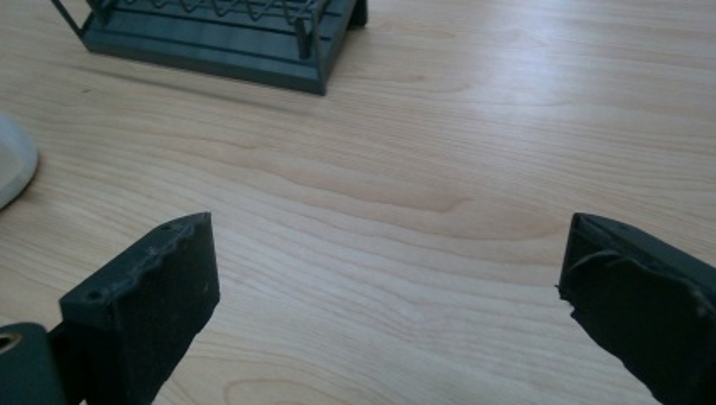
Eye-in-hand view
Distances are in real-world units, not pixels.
What's the as-the-crow-flies distance from the point at [671, 336] to the point at [639, 58]? approximately 27.3 centimetres
Which one is closer up, the point at [671, 336] or the point at [19, 196]? the point at [671, 336]
Let me know whether the point at [556, 265] is farther from the camera than 36 centimetres. Yes or no? no
How far does the point at [639, 58] lie from the point of view of this shot? approximately 25.7 centimetres
distance from camera to the point at [590, 37]? approximately 27.3 centimetres
Where along the depth axis is the point at [264, 321], counting from the camera? approximately 17.3 centimetres
